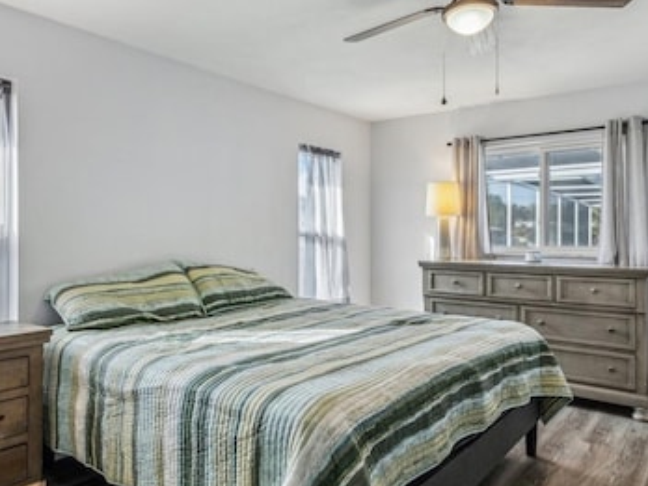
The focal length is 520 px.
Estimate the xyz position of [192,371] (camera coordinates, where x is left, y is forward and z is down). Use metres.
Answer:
(0.51, 1.99, 0.50)

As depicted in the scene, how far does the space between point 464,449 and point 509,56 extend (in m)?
2.68

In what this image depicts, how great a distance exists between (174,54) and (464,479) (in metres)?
3.09

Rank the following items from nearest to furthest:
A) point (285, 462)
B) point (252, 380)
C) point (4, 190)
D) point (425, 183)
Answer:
point (285, 462) → point (252, 380) → point (4, 190) → point (425, 183)

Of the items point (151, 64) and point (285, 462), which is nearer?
point (285, 462)

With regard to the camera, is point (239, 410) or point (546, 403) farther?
point (546, 403)

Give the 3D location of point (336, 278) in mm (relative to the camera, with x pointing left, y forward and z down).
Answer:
(-109, 5176, 352)

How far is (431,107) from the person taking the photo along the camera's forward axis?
5.06 meters

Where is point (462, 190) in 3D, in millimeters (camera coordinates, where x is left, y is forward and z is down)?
(-1302, 5028, -492)

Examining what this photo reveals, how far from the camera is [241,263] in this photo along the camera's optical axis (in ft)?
13.8

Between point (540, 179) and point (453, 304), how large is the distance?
1393 mm

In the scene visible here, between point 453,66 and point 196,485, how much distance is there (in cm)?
323

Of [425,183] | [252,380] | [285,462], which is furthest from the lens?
[425,183]

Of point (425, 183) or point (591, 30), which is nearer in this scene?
point (591, 30)

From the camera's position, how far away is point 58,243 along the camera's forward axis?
2971mm

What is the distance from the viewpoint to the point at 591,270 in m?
3.92

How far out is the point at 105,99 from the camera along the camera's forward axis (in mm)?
3230

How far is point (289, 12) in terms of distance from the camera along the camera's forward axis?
287 cm

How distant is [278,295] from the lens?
389 cm

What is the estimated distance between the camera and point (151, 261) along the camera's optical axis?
3.52m

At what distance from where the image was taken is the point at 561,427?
140 inches

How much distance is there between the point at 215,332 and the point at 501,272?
258 cm

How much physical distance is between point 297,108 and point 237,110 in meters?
0.77
